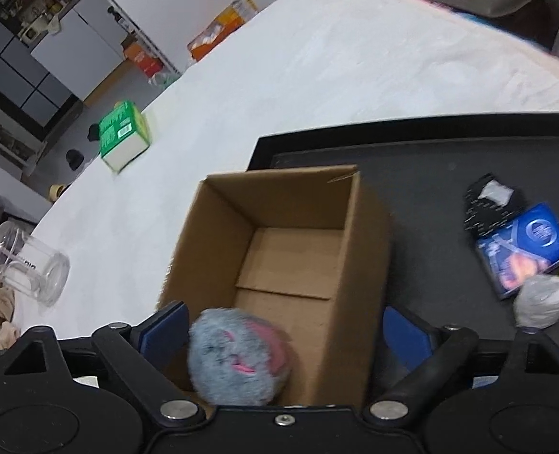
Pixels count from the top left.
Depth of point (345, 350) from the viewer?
0.216 metres
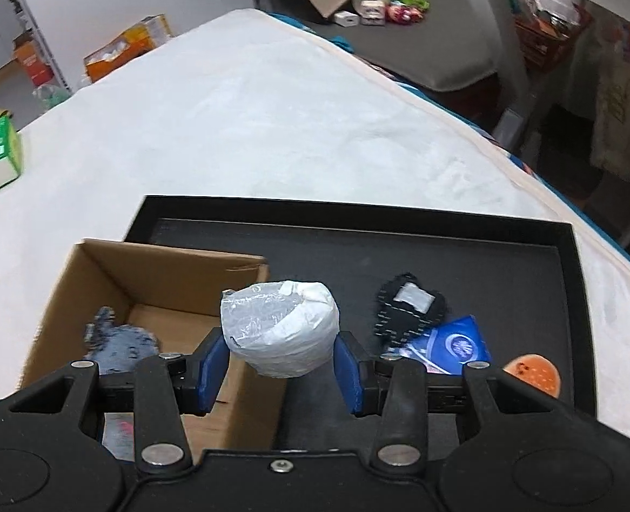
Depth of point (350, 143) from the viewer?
0.431 metres
